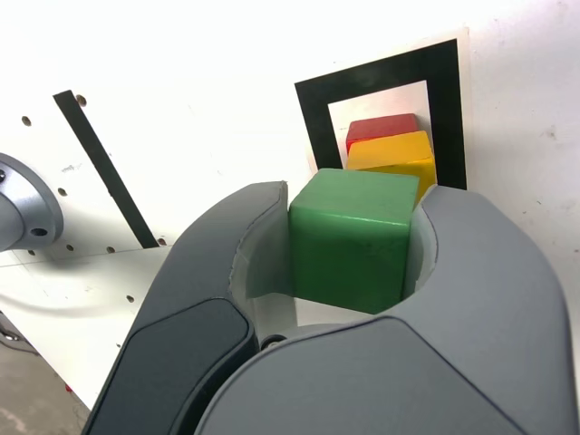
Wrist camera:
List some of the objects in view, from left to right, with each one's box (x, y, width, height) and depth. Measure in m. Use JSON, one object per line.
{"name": "yellow block", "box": [346, 131, 91, 70], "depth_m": 0.166}
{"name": "red block", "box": [346, 113, 72, 41], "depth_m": 0.211}

